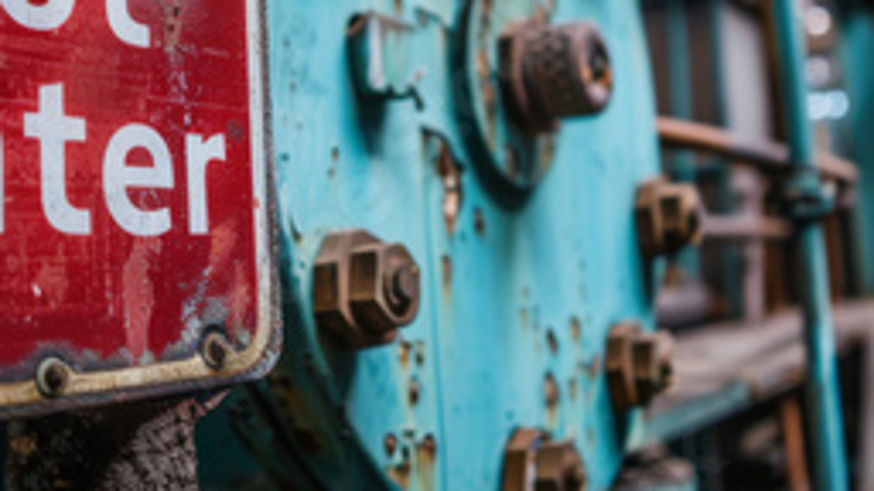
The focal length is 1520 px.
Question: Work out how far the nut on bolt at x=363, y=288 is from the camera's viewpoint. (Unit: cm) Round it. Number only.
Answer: 65

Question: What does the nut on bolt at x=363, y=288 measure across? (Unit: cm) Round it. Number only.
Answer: 5

